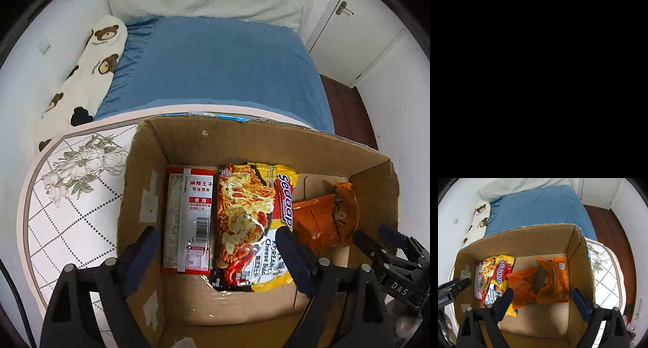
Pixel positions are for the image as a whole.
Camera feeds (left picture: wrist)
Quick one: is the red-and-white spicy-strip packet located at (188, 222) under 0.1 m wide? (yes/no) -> Yes
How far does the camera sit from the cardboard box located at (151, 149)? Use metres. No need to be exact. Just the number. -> 0.14
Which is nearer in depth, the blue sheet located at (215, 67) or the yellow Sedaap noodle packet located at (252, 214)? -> yellow Sedaap noodle packet
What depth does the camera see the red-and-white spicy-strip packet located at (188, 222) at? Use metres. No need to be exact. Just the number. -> 0.20
